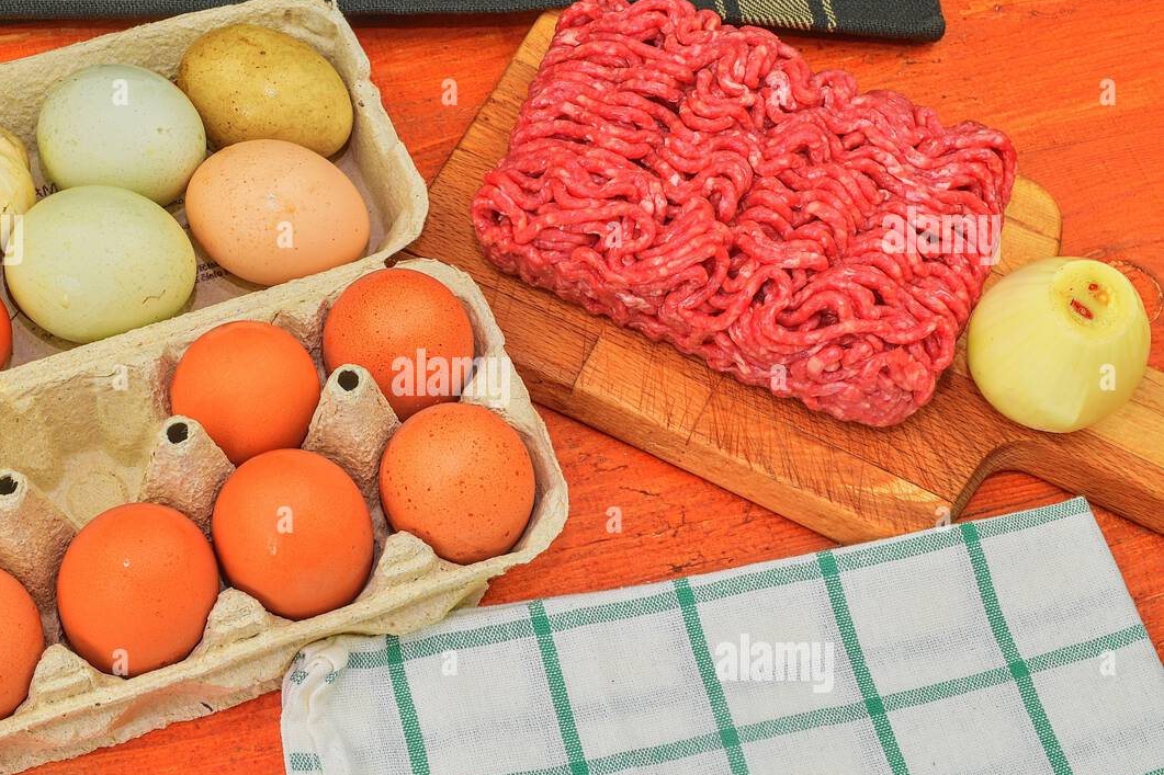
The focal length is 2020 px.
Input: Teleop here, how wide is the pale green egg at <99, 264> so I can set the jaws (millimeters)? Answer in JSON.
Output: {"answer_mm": 44}
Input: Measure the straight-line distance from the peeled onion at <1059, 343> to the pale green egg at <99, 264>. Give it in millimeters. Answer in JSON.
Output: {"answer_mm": 288}
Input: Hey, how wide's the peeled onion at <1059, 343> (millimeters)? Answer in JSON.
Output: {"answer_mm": 56}
